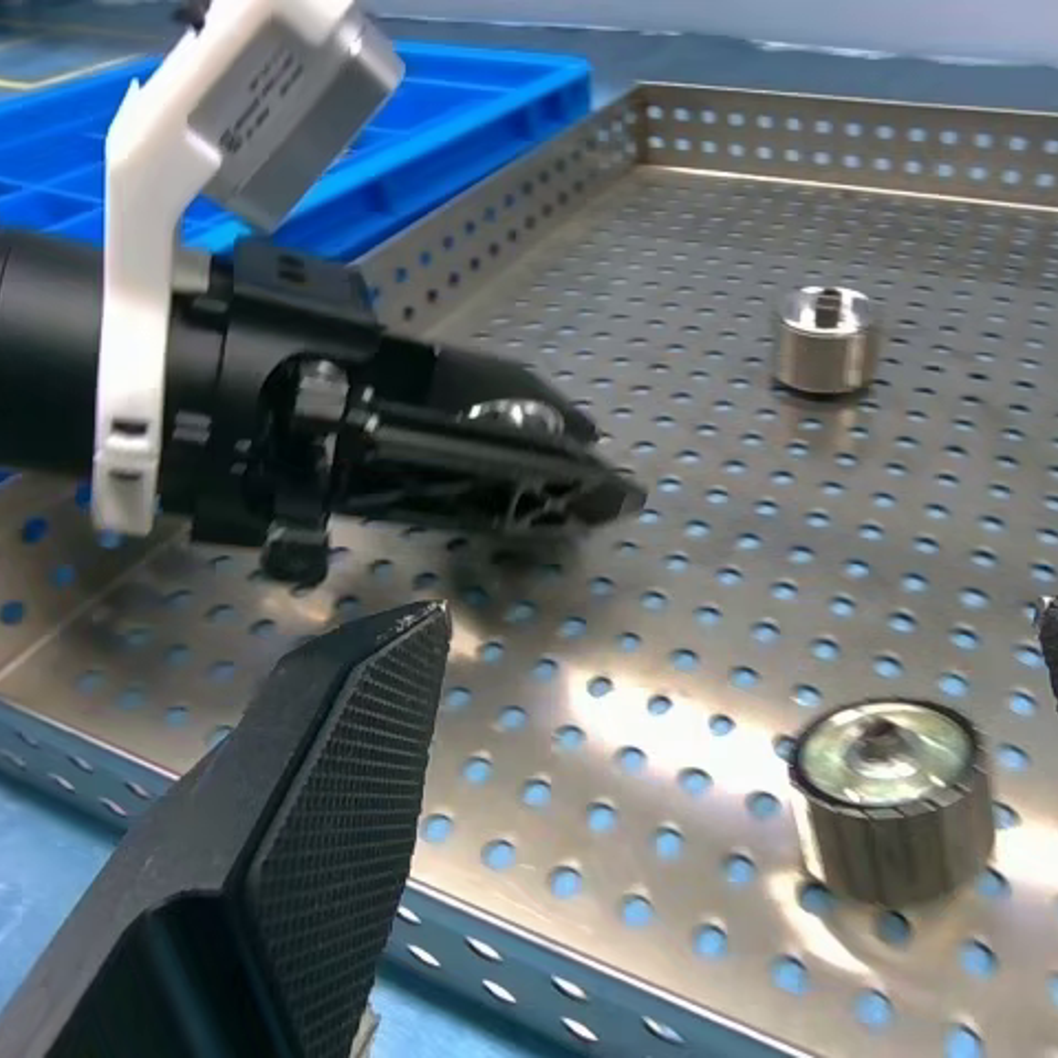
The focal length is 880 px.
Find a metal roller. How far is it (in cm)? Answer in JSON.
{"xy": [893, 821], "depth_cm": 14.5}
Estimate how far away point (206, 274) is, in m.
0.180
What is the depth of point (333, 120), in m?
0.181
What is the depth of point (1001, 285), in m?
0.354
